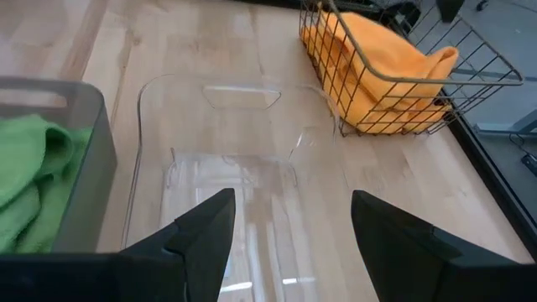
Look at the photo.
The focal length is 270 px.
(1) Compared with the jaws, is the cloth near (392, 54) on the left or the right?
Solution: right
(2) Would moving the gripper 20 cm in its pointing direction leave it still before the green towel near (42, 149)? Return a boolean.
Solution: false
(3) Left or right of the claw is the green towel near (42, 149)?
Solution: left
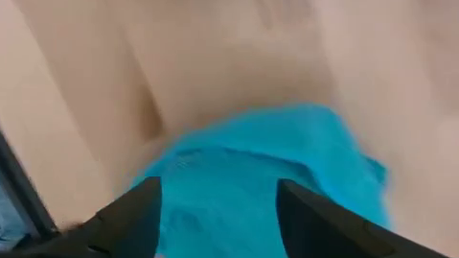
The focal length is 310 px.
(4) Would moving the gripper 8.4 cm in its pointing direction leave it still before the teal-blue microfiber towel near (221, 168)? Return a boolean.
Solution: false
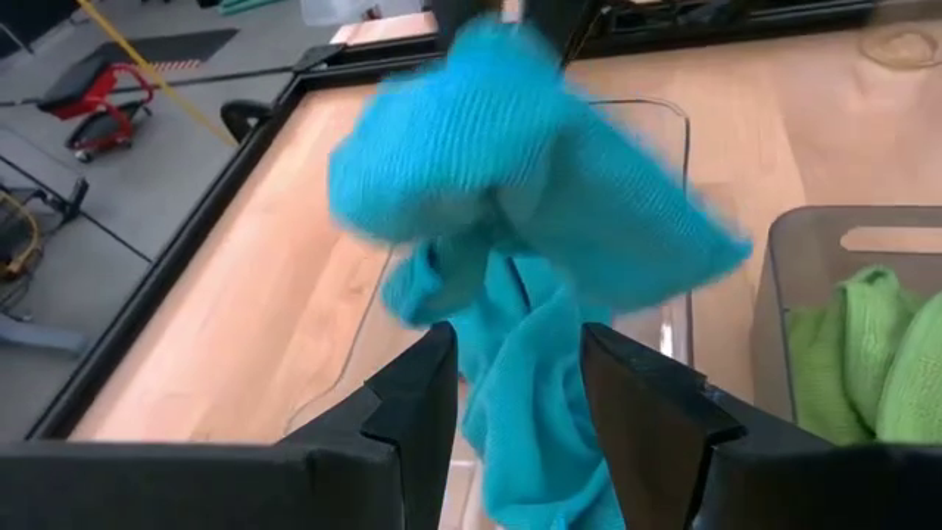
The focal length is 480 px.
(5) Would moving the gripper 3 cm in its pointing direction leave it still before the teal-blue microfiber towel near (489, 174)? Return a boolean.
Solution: false
